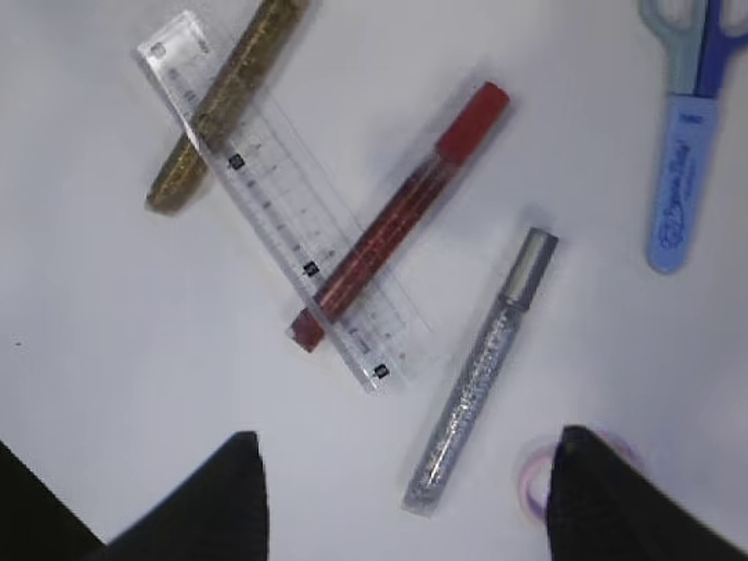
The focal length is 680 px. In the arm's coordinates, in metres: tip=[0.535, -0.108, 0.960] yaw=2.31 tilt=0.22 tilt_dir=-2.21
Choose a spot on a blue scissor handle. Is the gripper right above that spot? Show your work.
Blue scissor handle: at (721, 47)
Spot straight below the gripper: (414, 281)
Offset right in the image ≈ 0.118 m
Offset up in the image ≈ 0.091 m
Image right, in the arm's axes = (cos(yaw), sin(yaw)) = (cos(2.31), sin(2.31)) = (-0.674, 0.739)
Image up, in the arm's axes = (-sin(yaw), cos(yaw)) = (-0.739, -0.674)
Move = offset right * image right + offset up * image up = 0.118 * (-0.674, 0.739) + 0.091 * (-0.739, -0.674) = (-0.147, 0.026) m
Target = tip + move = (0.535, -0.108) + (-0.147, 0.026) = (0.388, -0.082) m
Distance to move = sqrt((-0.147)^2 + 0.026^2) = 0.149 m
Lined up (within 0.02 m)? 0.149 >= 0.02, so no
